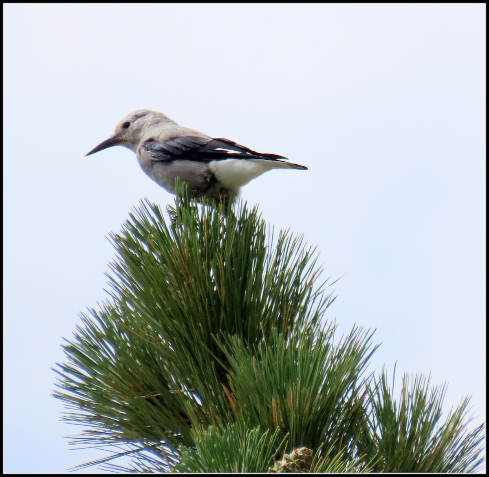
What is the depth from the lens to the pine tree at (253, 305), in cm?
1134.3
